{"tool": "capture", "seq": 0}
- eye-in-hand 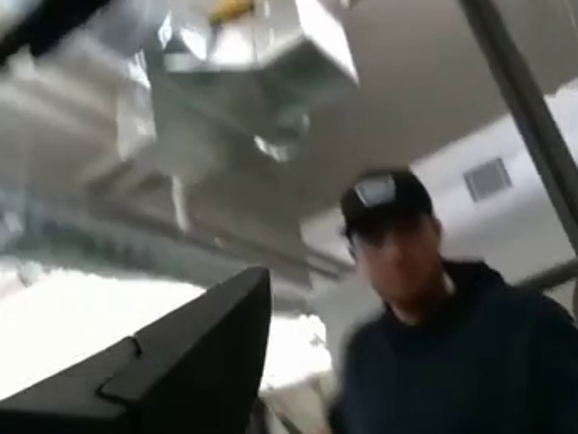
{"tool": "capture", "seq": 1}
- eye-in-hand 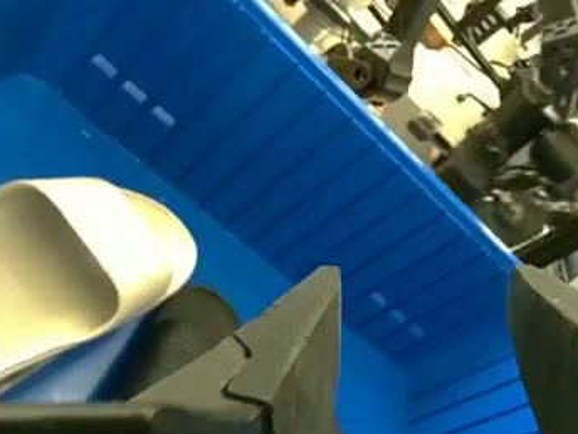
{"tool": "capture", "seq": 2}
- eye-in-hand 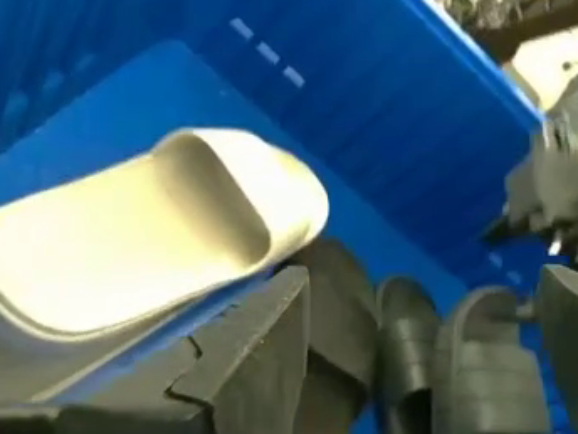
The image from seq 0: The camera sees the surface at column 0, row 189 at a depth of 297 cm.
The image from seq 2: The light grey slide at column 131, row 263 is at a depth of 32 cm.
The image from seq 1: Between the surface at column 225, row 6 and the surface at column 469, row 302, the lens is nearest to the surface at column 225, row 6.
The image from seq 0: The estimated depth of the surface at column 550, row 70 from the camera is 231 cm.
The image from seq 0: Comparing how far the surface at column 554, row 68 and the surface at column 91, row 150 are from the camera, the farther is the surface at column 91, row 150.
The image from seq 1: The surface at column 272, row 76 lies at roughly 49 cm from the camera.
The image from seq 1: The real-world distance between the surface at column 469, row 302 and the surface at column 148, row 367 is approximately 34 cm.
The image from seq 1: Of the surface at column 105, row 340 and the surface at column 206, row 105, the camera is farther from the surface at column 206, row 105.
